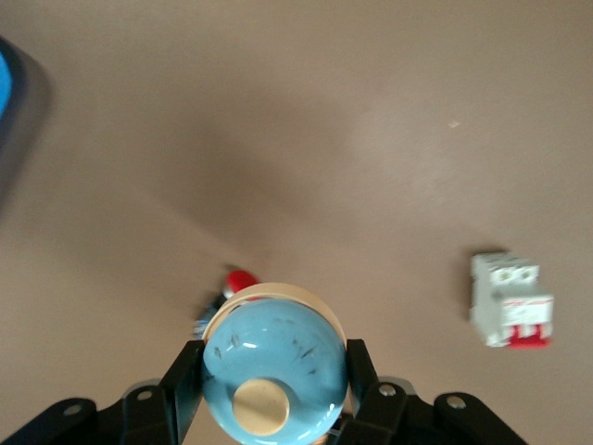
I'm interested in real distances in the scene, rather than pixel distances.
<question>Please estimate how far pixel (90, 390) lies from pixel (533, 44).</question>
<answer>57.7 centimeters</answer>
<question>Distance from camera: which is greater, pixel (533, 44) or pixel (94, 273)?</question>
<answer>pixel (94, 273)</answer>
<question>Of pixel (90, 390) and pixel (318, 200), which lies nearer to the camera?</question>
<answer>pixel (318, 200)</answer>
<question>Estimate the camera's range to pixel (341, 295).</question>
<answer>36.7 centimeters</answer>
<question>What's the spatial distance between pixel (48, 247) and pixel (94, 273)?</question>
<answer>5.4 centimeters</answer>
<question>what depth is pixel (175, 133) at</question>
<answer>33.5 centimeters</answer>
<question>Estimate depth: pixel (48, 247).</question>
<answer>37.5 centimeters</answer>
